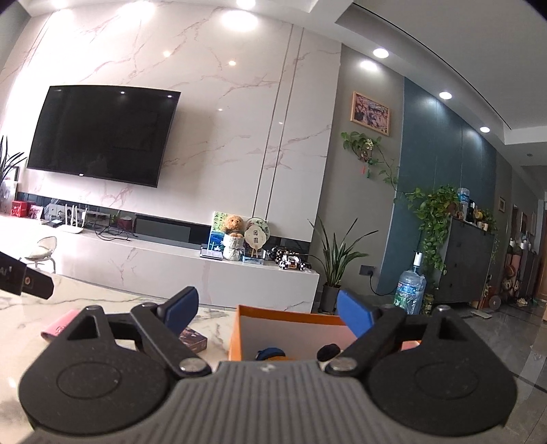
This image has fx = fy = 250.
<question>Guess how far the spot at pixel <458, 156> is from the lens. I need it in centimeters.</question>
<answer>235 cm</answer>
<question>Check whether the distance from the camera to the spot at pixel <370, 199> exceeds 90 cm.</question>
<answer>Yes</answer>
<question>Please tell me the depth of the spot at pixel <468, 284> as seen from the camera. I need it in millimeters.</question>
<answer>2163 mm</answer>
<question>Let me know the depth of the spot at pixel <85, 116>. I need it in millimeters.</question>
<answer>1354 mm</answer>
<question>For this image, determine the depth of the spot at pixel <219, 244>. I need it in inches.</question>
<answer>70 in</answer>
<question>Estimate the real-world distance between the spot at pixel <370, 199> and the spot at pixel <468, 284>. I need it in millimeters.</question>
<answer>1608 mm</answer>
